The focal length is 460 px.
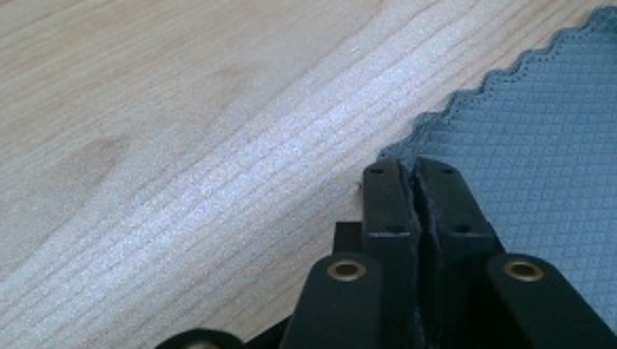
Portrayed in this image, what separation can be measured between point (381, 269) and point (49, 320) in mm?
77

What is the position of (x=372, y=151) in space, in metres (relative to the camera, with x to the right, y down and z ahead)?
(0.017, -0.006, 0.117)

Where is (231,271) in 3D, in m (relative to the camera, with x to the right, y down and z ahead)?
(-0.017, 0.022, 0.108)

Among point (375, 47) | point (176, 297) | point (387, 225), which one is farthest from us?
point (375, 47)

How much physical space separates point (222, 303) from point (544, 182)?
76 mm

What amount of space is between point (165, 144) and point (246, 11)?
4.4cm

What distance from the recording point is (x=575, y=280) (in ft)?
0.294

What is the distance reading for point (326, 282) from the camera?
0.067 meters

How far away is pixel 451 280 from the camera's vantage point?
0.073m

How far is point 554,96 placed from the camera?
107 millimetres

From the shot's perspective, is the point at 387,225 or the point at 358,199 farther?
the point at 358,199

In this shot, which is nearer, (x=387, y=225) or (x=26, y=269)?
(x=387, y=225)

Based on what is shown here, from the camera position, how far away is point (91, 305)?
0.106 metres

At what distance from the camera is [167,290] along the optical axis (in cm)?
10.6

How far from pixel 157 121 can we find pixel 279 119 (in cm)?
3.0

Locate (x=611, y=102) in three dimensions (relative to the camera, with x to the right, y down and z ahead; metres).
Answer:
(0.076, -0.018, 0.107)

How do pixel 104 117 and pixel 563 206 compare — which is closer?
pixel 563 206

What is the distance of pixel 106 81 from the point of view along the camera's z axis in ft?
0.404

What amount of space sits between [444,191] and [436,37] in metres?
0.063

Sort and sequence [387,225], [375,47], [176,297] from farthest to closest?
[375,47] > [176,297] > [387,225]

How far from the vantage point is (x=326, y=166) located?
116 mm

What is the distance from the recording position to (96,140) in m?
0.118

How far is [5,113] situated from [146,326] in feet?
0.208
